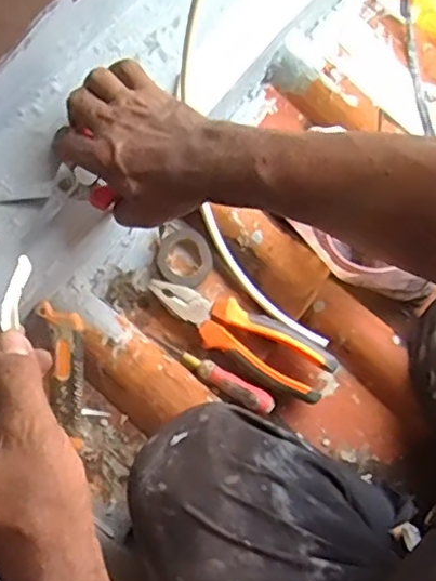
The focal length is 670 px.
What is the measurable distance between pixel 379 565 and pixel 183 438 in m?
0.161

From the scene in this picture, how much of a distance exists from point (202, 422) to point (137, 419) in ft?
0.540

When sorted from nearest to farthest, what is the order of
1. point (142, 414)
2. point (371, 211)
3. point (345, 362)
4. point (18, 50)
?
point (371, 211) < point (18, 50) < point (142, 414) < point (345, 362)

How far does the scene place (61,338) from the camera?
0.598 m

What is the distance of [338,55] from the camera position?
78.8 centimetres

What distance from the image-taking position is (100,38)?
641 millimetres

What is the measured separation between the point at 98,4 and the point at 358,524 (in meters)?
0.496

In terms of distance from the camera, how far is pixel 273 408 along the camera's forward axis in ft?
2.135

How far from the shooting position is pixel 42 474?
1.027 feet

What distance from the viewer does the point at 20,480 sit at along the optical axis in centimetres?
31.0

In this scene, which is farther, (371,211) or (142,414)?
(142,414)

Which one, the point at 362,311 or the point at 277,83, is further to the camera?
the point at 277,83

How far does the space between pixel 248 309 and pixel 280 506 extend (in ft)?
0.856

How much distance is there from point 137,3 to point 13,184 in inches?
8.63

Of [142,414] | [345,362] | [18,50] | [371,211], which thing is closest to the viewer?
[371,211]

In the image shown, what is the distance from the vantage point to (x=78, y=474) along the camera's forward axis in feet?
1.066

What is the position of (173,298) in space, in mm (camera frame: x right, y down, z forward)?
(-44, 8, 660)

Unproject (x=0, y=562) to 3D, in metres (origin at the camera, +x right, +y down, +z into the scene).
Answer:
(-0.104, 0.130, 0.313)

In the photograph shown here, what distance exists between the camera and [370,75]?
2.574ft

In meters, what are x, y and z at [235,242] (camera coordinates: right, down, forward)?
(0.017, -0.047, 0.676)

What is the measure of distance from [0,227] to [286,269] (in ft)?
0.903

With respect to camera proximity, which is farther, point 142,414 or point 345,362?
point 345,362

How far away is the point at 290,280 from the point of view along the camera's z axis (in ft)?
2.201
